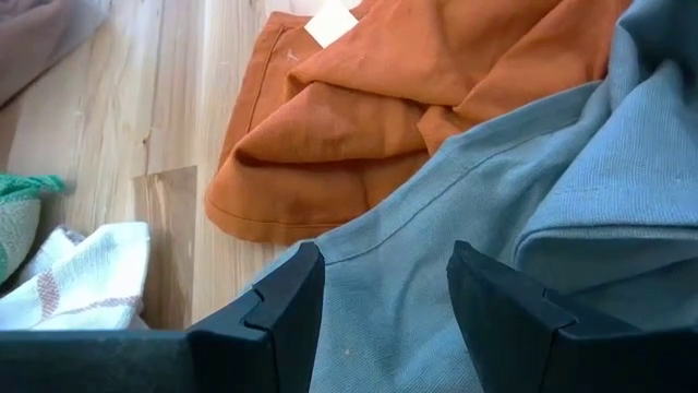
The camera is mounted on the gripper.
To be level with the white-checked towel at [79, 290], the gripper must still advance 4.4cm.
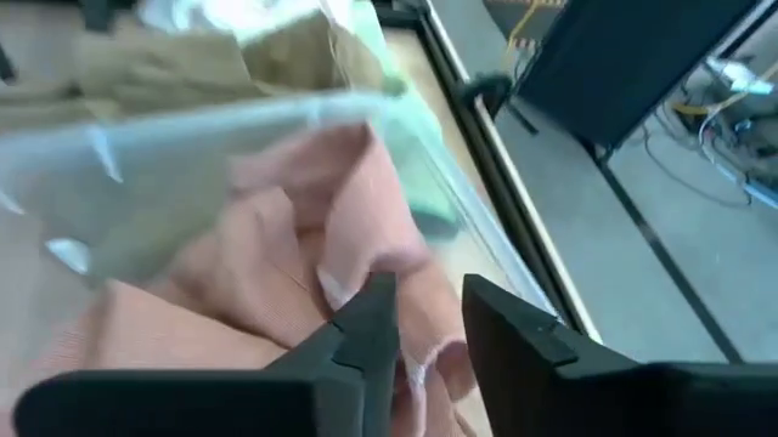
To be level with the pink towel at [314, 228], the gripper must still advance 7.8cm.
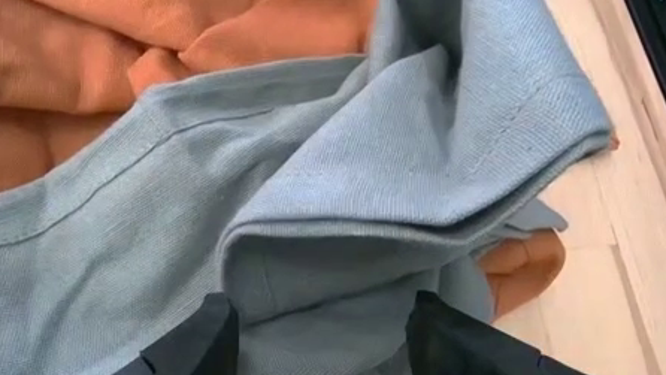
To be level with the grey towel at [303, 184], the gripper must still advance 0.8cm.
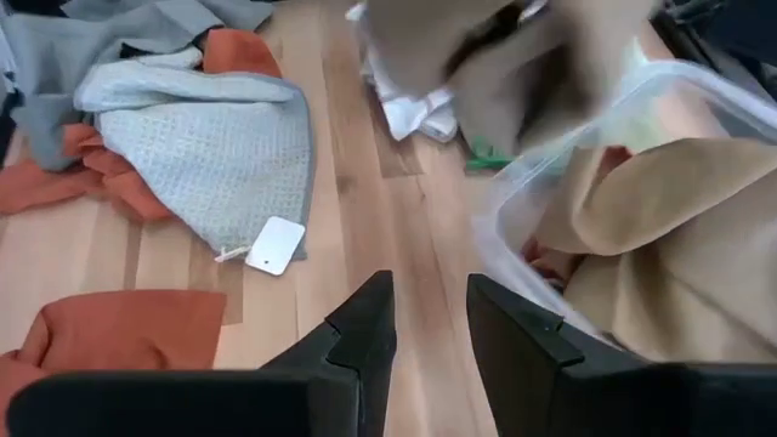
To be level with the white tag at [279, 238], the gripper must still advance 21.9cm.
